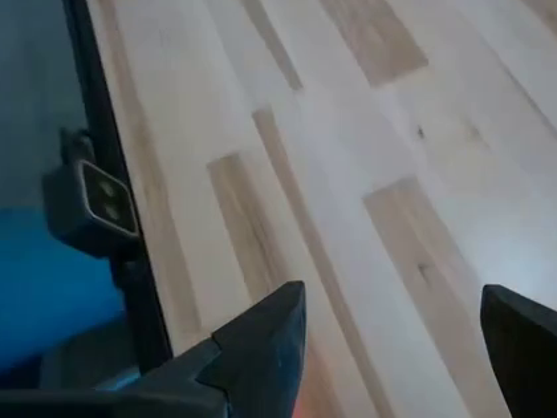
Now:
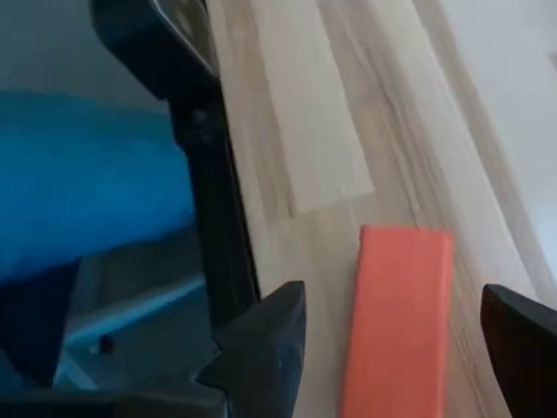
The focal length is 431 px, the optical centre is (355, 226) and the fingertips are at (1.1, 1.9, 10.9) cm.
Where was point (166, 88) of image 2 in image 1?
[103, 252]
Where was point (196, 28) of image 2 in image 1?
[122, 210]
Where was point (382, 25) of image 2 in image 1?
[253, 185]
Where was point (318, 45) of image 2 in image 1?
[210, 203]
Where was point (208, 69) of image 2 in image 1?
[133, 235]
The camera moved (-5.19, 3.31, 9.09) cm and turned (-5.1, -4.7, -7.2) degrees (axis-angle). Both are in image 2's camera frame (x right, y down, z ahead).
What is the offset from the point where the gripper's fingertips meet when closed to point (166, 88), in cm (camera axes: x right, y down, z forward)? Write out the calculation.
Same point in image 1: (103, 252)
Lens distortion: small
Corrected for the turn = (103, 252) rotated by (5.1, 4.7, 7.2) degrees = (149, 185)
Disparity in y = 185 - 88 = 97 px
Pixels from centre = 185 - 226 = -41 px
Depth = (focal length × move down - pixels from centre × move ahead) / disparity = (431 × 3.31 - (-41) × 9.09) / 97 = (1426.61 - (-372.69)) / 97 = 1799.3 / 97 = 18.5 cm
Right of the camera = (x - centre x) × depth / focal length = (166 - 355) × 18.5 / 431 = -8.1 cm
Down from the camera = (y - centre y) × depth / focal length = (88 - 226) × 18.5 / 431 = -5.9 cm
Offset = (right, down, depth) - fingertips = (-8.1, -5.9, 18.5) - (1.1, 1.9, 10.9) = (-9.2, -7.8, 7.6) cm
Between the fingers? no
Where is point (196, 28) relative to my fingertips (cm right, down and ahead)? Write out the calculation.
Same point in image 1: (122, 210)
Lens distortion: small
Corrected for the turn = (122, 210) rotated by (5.1, 4.7, 7.2) degrees = (170, 147)
Disparity in y = 147 - 28 = 119 px
Pixels from centre = 147 - 226 = -79 px
Depth = (focal length × move down - pixels from centre × move ahead) / disparity = (431 × 3.31 - (-79) × 9.09) / 119 = (1426.61 - (-718.11)) / 119 = 2144.72 / 119 = 18.0 cm
Right of the camera = (x - centre x) × depth / focal length = (196 - 355) × 18.0 / 431 = -6.6 cm
Down from the camera = (y - centre y) × depth / focal length = (28 - 226) × 18.0 / 431 = -8.3 cm
Offset = (right, down, depth) - fingertips = (-6.6, -8.3, 18.0) - (1.1, 1.9, 10.9) = (-7.7, -10.2, 7.1) cm
Between the fingers? no
